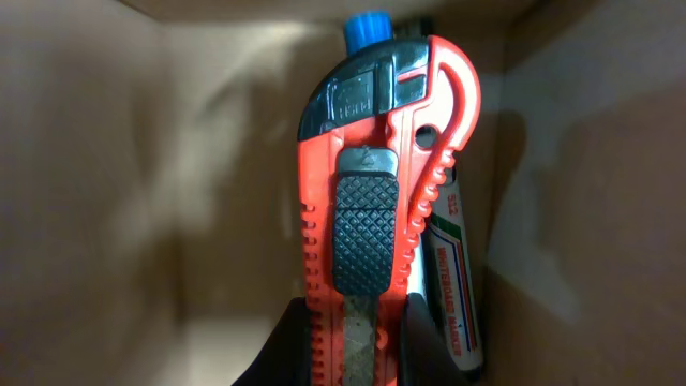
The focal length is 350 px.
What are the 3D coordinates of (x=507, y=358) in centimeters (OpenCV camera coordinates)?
(5.6, 5.8, 12.1)

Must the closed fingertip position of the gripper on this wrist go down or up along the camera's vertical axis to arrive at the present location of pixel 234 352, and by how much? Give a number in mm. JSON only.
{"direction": "down", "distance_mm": 38}

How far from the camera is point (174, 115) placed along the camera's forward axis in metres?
0.137

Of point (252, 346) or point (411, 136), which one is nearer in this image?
point (411, 136)

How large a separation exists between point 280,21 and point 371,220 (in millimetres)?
91

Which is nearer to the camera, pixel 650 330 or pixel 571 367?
pixel 650 330

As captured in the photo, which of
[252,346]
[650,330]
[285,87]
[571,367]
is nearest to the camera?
[650,330]

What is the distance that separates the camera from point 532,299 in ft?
0.349

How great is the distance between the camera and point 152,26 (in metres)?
0.128

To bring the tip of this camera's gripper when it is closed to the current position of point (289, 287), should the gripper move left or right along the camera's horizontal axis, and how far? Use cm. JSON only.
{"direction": "left", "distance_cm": 2.3}

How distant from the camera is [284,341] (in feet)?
0.223

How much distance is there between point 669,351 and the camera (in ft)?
0.198

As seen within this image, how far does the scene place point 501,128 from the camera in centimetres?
12.7

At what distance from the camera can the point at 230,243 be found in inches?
5.77

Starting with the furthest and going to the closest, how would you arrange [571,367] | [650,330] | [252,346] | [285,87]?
[252,346], [285,87], [571,367], [650,330]

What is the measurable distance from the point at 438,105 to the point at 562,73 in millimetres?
43

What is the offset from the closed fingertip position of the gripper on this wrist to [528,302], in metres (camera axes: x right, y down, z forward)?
(0.058, 0.000, 0.013)

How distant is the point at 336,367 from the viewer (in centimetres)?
8.7

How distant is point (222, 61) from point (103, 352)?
113 mm

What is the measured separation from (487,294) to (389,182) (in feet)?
0.298

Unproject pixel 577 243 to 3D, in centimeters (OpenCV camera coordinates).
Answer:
(5.7, 1.2, 8.5)

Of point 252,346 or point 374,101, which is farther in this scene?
point 252,346

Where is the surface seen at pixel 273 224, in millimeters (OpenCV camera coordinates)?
(-30, 13, 143)

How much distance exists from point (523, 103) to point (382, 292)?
3.10 inches

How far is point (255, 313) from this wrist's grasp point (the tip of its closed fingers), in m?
0.070

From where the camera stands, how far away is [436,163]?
0.252ft

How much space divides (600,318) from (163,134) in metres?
0.152
